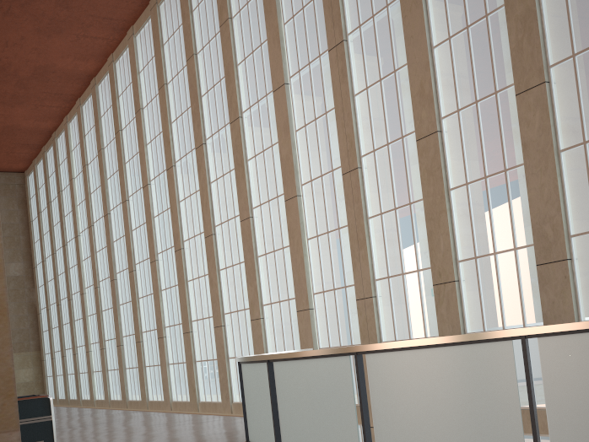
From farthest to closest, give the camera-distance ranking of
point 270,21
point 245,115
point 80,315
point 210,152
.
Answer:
point 80,315 > point 210,152 > point 245,115 > point 270,21

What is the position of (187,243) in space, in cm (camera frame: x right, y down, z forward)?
(-440, 95, 3137)

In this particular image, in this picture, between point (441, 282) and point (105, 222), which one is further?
point (105, 222)

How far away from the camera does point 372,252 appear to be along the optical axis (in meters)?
19.9

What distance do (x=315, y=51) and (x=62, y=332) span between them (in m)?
35.1

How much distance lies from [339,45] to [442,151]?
17.3 ft

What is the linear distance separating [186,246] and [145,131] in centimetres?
680

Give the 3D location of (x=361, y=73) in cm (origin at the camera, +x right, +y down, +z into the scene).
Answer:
(180, -389, 2040)

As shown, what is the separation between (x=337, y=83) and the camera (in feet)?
69.3

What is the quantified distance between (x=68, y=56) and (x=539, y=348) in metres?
35.1

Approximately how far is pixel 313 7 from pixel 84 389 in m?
32.5

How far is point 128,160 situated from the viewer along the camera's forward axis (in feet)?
123

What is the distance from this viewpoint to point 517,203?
15451 mm

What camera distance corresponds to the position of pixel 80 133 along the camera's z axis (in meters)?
44.7

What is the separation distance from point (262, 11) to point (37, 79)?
2050 centimetres

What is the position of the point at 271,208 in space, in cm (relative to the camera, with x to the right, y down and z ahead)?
(-75, -38, 2495)

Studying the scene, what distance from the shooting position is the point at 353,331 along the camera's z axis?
68.2 feet

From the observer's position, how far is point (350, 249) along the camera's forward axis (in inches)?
812

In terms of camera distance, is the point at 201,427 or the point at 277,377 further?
the point at 201,427

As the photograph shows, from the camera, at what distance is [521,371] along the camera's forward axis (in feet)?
50.0

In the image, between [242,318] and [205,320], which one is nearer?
[242,318]

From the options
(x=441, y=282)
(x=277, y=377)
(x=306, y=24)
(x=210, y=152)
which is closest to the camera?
(x=277, y=377)

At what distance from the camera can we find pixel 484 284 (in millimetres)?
16250
